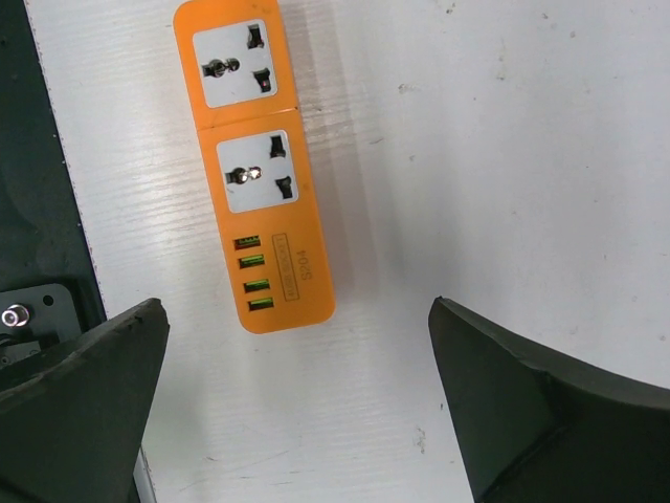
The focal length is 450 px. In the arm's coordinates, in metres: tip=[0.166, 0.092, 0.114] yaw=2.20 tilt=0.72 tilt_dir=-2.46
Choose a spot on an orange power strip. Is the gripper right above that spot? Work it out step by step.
Orange power strip: pixel (229, 30)
Spot straight below the gripper: (308, 269)
Error right in the picture ~ -0.036 m
Error up in the picture ~ 0.109 m
Picture right, in the arm's axes = (cos(yaw), sin(yaw)) = (cos(2.20), sin(2.20)) = (-0.589, 0.808)
Picture up, in the arm's axes = (-sin(yaw), cos(yaw)) = (-0.808, -0.589)
Move = error right * picture right + error up * picture up = -0.036 * (-0.589, 0.808) + 0.109 * (-0.808, -0.589) = (-0.067, -0.093) m
Goal = tip + move = (0.166, 0.092) + (-0.067, -0.093) = (0.099, -0.001) m
Distance to move = sqrt((-0.067)**2 + (-0.093)**2) = 0.115 m
Lined up (within 0.02 m)? 0.115 >= 0.02, so no
